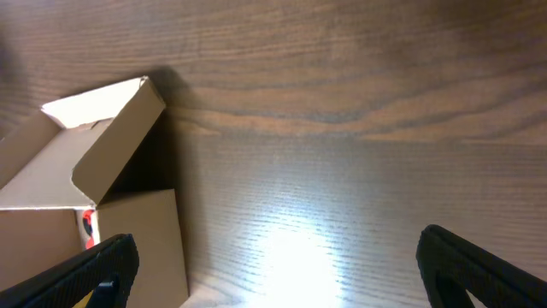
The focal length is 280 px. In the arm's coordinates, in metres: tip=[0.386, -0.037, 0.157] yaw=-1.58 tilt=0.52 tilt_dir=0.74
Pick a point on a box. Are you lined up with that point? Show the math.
Box: at (67, 152)
Spot straight below the gripper: (340, 182)
Error right in the image ~ -0.308 m
Error up in the image ~ 0.022 m
Image right, in the arm's axes = (cos(yaw), sin(yaw)) = (cos(-1.58), sin(-1.58)) = (-0.009, -1.000)
Image up, in the arm's axes = (-sin(yaw), cos(yaw)) = (1.000, -0.009)
Move = error right * image right + error up * image up = -0.308 * (-0.009, -1.000) + 0.022 * (1.000, -0.009) = (0.025, 0.308) m
Goal = tip + move = (0.386, -0.037) + (0.025, 0.308) = (0.411, 0.271) m
Length of the move = sqrt(0.025**2 + 0.308**2) = 0.309 m
Lined up (within 0.02 m)? 0.309 >= 0.02, so no
